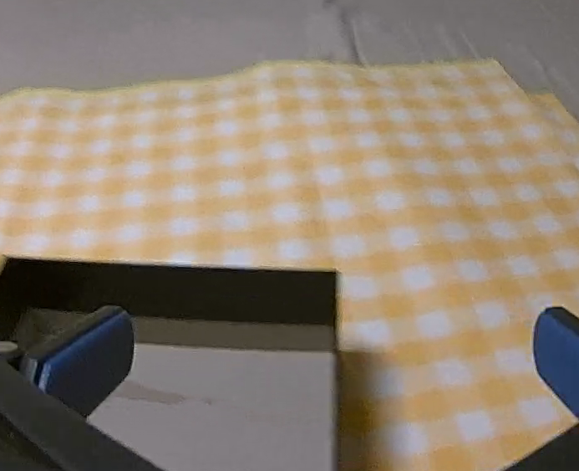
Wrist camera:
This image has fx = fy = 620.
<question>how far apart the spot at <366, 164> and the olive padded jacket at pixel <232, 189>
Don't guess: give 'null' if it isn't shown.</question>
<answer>null</answer>
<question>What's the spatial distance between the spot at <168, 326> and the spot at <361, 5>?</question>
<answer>55.4cm</answer>
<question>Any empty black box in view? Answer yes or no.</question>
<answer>Yes</answer>
